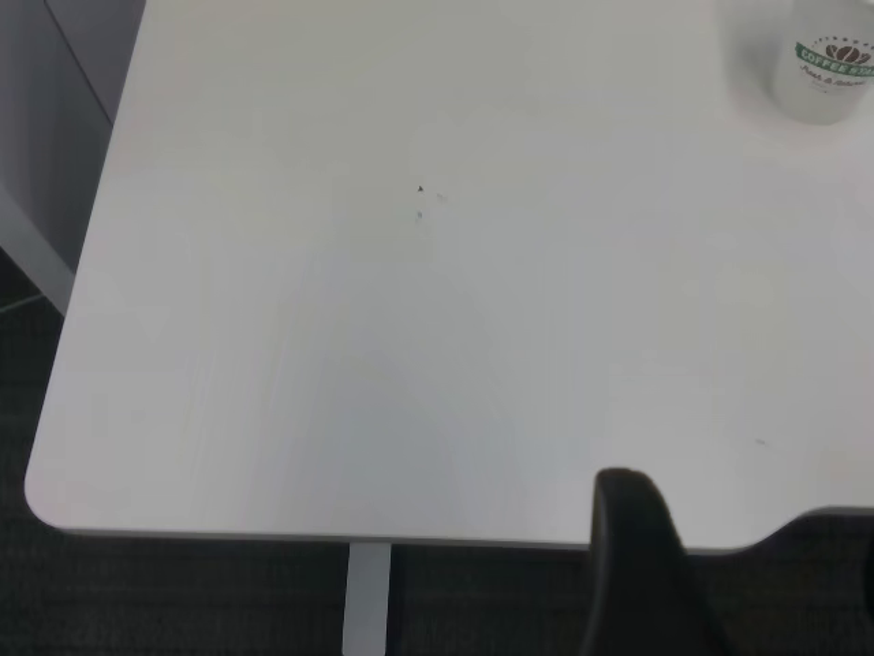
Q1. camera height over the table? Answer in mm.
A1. 481 mm.

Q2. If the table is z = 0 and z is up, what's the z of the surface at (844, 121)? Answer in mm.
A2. 0 mm.

